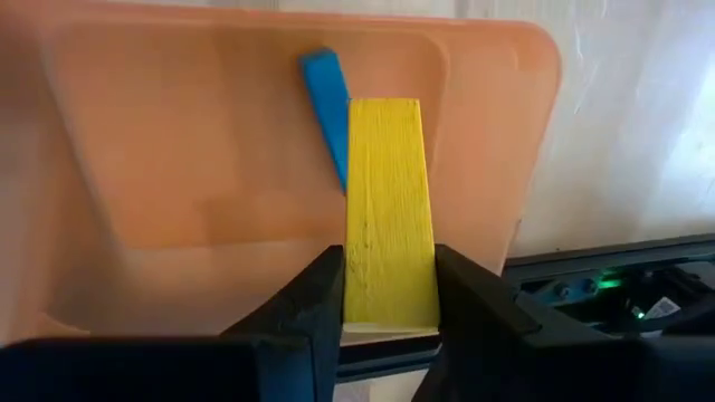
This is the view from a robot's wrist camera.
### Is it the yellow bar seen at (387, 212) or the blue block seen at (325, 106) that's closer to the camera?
That would be the yellow bar.

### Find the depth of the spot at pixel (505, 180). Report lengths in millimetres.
211mm.

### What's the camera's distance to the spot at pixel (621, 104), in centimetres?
It's about 20.1cm away.

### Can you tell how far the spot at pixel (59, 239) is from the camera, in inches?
Maybe 5.9in.

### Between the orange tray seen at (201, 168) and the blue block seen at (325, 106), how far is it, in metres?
Straight line: 0.067m.

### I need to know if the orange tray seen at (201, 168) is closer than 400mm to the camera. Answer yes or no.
yes

